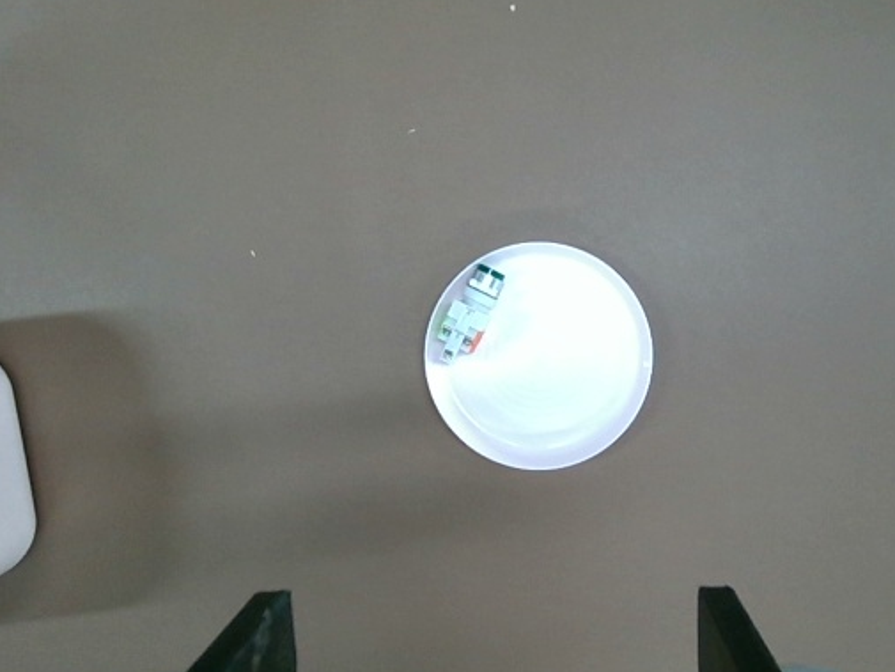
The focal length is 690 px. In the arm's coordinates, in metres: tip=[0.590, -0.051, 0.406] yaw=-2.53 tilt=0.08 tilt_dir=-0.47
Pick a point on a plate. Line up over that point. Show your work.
Plate: pixel (555, 380)
Going straight down, the gripper lands at: (541, 399)
Gap right in the image: about 0.011 m
Gap up in the image: about 0.016 m
Image right, in the arm's axes = (cos(yaw), sin(yaw)) = (cos(-2.53), sin(-2.53)) = (-0.819, -0.574)
Image up, in the arm's axes = (-sin(yaw), cos(yaw)) = (0.574, -0.819)
Move = gap right * image right + gap up * image up = 0.011 * (-0.819, -0.574) + 0.016 * (0.574, -0.819) = (0.000, -0.019) m
Goal = tip + move = (0.590, -0.051) + (0.000, -0.019) = (0.590, -0.070) m
Length of the move = sqrt(0.000^2 + (-0.019)^2) = 0.019 m
Lined up to begin with (within 0.02 m)? 0.019 < 0.02, so yes
